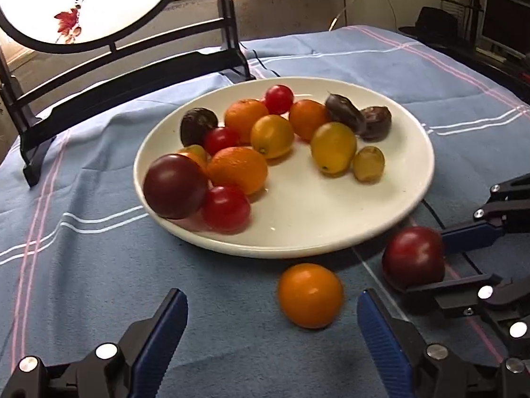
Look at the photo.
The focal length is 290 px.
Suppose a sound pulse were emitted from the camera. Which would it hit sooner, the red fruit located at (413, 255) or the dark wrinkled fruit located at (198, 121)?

the red fruit

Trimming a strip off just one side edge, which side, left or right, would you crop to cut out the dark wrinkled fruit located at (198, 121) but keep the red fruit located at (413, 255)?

left

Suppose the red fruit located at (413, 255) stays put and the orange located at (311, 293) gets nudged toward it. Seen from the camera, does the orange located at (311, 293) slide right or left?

right

